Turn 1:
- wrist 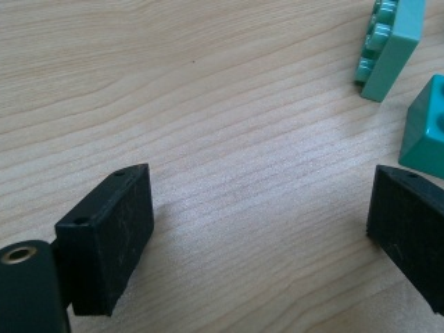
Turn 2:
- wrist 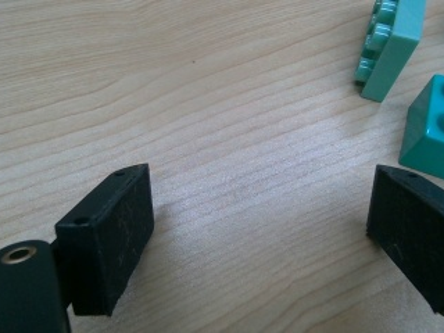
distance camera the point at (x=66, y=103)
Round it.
Close to 5 in.
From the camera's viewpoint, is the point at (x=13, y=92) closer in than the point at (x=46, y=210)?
No
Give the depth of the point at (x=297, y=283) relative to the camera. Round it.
Looks like 4 in.
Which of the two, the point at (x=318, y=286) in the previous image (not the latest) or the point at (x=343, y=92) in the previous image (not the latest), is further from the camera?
The more distant is the point at (x=343, y=92) in the previous image (not the latest).
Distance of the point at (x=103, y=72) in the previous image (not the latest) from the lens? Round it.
It's 6 in away.
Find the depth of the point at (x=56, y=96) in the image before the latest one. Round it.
It's 5 in away.
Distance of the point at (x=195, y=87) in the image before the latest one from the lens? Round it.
That's 5 in.
